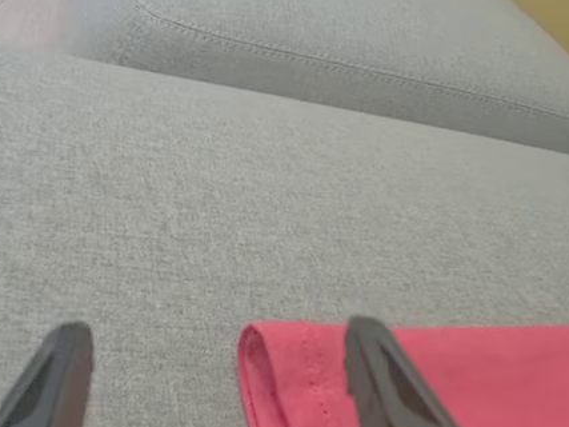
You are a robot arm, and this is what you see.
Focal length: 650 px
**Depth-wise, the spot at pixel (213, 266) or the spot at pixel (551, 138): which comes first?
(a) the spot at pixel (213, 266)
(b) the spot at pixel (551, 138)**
a

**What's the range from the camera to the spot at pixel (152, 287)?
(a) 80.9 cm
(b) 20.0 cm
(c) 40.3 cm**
b

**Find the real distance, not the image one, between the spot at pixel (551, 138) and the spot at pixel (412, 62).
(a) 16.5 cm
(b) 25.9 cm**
a

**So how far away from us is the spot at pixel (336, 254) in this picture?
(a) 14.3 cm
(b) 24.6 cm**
b

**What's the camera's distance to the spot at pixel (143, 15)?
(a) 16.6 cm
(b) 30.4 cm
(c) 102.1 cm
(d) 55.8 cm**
d

